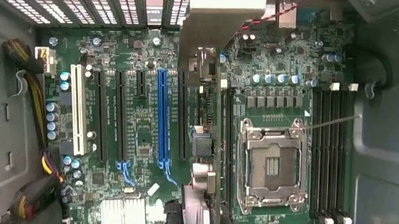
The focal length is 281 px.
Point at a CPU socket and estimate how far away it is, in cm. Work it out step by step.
Position in the image: (271, 166)
Opposite edges: (271, 127), (271, 205)
Size in the image = 205 - 127 = 78 px
Actual size: about 8.3 cm
Depth = focal length * actual size / size in the image = 281 * 8.3 / 78 = 29.9 cm
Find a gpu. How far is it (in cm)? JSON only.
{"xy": [203, 148], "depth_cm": 13.1}
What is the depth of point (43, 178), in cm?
22.3
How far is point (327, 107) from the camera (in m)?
0.295
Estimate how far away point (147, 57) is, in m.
0.280
